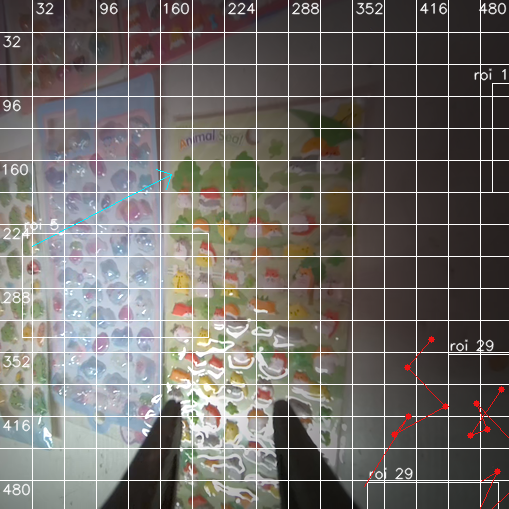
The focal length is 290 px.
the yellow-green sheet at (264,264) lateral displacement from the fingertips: Right 1.8 centimetres
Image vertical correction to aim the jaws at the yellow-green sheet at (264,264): Up
